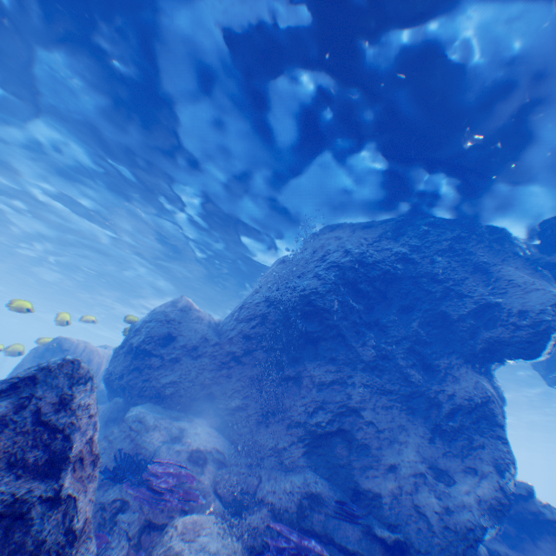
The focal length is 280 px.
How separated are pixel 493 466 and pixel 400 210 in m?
7.77

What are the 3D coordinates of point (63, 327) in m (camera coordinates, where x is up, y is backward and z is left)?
(-8.68, -48.31, 37.22)

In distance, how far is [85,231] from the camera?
16.7 m

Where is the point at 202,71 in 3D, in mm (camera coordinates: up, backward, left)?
(5584, -7523, 2034)

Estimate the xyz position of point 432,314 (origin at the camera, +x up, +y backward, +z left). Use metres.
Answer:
(-1.21, -9.14, -5.07)

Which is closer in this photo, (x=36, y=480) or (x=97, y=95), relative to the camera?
(x=36, y=480)

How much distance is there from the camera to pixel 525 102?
21.4ft

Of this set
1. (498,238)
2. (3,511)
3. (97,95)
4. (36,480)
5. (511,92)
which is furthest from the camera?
(498,238)

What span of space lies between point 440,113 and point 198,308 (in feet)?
30.9

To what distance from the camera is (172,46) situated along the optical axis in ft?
23.5

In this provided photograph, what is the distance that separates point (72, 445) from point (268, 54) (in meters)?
8.81

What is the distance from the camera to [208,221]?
1312cm

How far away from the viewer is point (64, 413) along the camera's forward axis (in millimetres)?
4113

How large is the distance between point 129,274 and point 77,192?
8598 millimetres

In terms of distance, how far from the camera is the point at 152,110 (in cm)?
885

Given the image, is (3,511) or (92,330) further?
(92,330)

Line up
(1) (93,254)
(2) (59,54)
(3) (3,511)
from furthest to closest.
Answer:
(1) (93,254)
(2) (59,54)
(3) (3,511)

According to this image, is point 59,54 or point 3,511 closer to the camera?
point 3,511

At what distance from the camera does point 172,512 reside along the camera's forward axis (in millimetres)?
5617

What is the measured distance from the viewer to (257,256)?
14852mm

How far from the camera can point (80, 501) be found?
3.71 metres

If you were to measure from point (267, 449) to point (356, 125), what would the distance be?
30.5 feet

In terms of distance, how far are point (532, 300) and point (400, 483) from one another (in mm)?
6131
